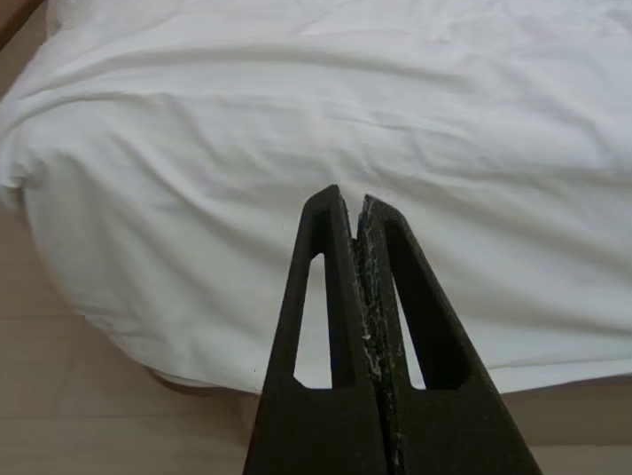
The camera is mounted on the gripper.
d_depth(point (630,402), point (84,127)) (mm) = 389
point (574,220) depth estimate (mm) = 459
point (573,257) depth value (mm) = 483
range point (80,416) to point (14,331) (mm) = 225
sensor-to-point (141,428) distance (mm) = 845
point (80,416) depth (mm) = 860
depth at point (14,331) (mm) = 975
